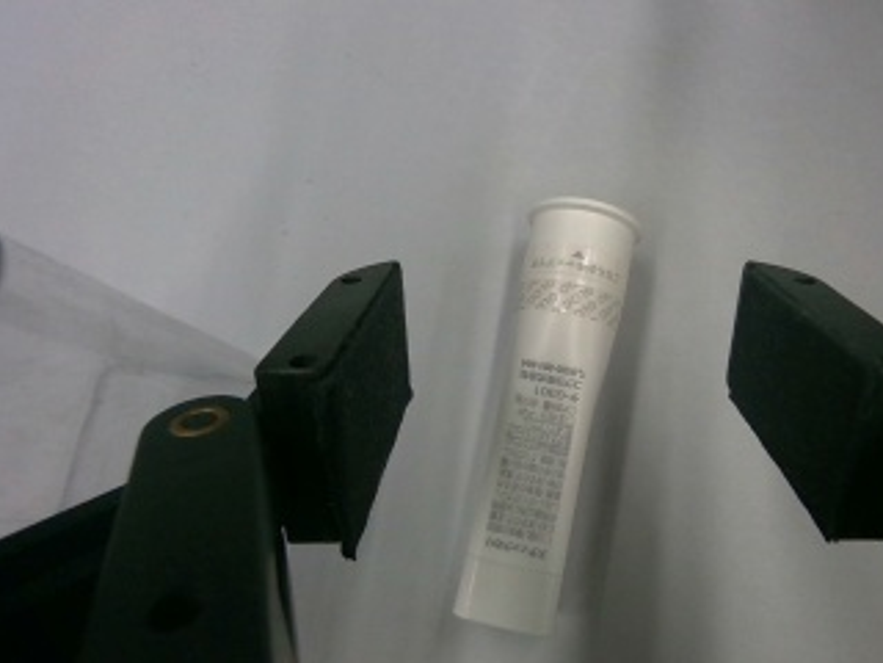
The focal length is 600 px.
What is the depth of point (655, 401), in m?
0.144
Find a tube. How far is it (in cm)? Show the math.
Location: (544, 429)
Edge pixels: (505, 627), (590, 198)
Size in the image = sqrt((590 - 505)^2 + (627 - 198)^2) = 437 px
Physical size: about 8.8 cm
Depth = focal length * physical size / size in the image = 600 * 8.8 / 437 = 12.1 cm
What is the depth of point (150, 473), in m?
0.063
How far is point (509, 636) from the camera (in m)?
0.133
